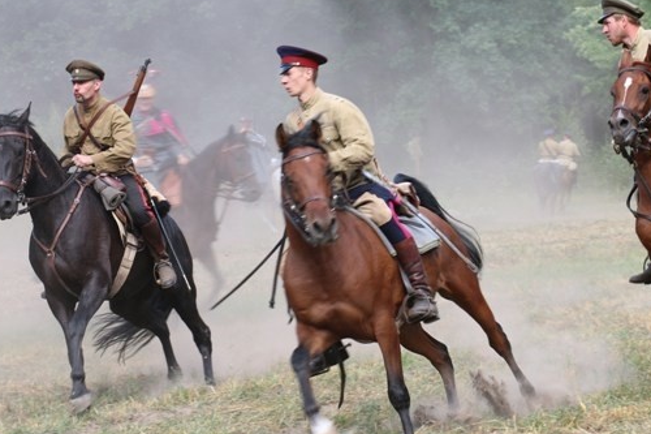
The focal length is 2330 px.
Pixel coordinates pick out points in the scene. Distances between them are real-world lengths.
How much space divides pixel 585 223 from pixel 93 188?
92.4 feet

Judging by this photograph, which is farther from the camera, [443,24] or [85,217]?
[443,24]

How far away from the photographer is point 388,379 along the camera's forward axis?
13852 mm

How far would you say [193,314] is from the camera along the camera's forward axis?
21492 millimetres

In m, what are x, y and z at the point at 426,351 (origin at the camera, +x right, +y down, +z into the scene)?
(0.71, 0.95, 16.48)

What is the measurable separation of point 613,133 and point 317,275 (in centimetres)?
260

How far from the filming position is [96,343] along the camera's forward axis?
70.4ft

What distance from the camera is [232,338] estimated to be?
2543 cm

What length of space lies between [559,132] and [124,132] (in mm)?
56534

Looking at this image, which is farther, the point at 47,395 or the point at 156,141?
the point at 156,141

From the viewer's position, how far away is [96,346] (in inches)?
847

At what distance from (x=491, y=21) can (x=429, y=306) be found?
58.7m

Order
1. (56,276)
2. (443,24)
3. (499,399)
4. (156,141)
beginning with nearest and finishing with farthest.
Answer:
(499,399), (56,276), (156,141), (443,24)

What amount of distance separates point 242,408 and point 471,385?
178 cm

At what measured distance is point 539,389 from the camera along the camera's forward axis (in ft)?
56.2

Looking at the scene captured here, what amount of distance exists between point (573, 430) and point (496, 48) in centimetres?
5901

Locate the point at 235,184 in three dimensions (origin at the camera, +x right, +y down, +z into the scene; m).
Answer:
(-1.18, -0.42, 30.25)

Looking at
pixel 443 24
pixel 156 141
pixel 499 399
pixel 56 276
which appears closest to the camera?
pixel 499 399

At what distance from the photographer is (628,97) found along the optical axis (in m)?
15.5

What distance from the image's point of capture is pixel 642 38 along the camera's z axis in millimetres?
16708

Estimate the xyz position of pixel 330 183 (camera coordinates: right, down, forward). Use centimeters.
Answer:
(3, -19, 1331)

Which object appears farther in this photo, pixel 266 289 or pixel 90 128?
pixel 266 289

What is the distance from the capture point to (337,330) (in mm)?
13973
